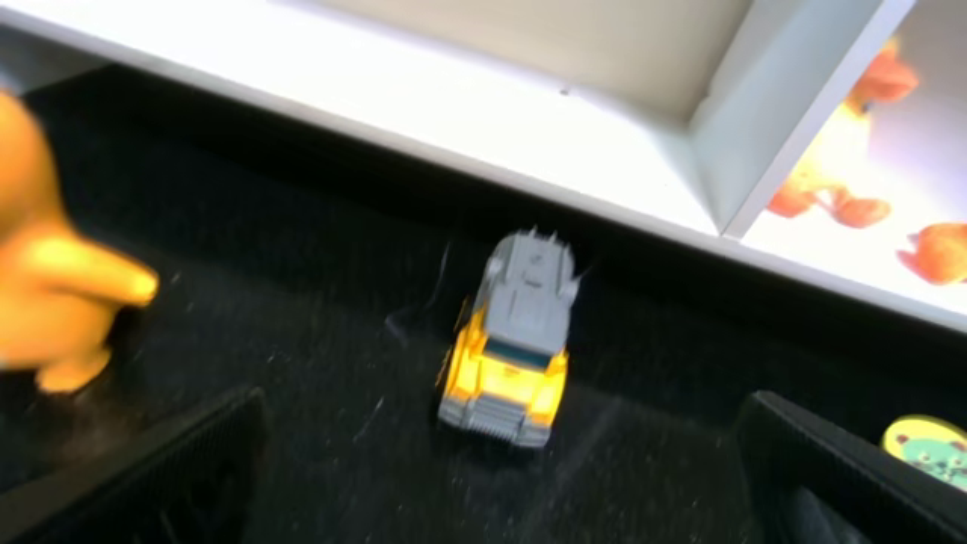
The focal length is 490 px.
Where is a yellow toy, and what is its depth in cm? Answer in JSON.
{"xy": [502, 380], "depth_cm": 23.3}
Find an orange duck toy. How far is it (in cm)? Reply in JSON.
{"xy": [831, 165], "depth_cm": 32.2}
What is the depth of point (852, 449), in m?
0.070
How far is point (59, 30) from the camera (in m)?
0.308
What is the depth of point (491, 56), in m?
0.437
